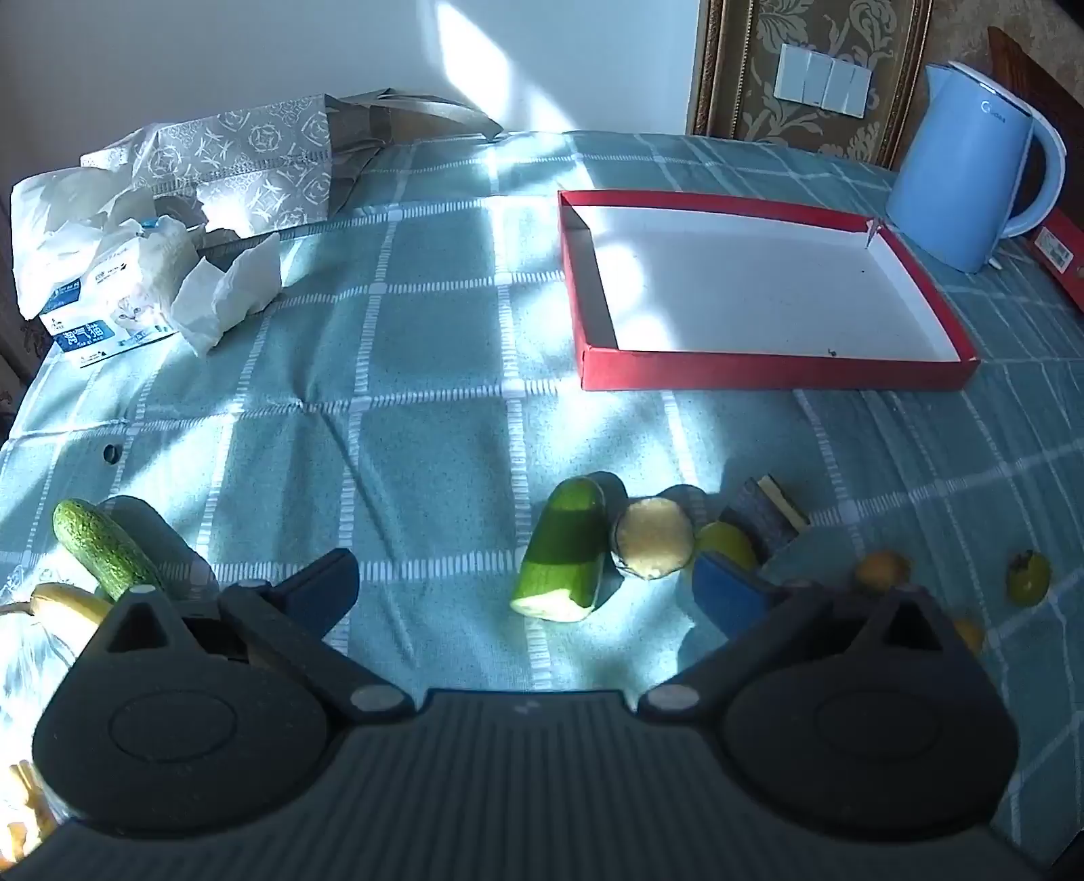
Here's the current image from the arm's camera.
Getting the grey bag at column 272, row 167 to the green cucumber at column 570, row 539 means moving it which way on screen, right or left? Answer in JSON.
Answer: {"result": "right"}
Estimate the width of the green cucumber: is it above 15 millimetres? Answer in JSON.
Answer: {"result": true}
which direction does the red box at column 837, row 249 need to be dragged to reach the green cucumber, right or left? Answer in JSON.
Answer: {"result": "left"}
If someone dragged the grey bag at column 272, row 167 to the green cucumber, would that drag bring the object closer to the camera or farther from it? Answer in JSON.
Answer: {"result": "closer"}
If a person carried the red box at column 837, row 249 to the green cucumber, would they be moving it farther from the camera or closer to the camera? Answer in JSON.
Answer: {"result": "closer"}
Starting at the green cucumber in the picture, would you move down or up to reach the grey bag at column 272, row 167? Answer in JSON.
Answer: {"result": "up"}
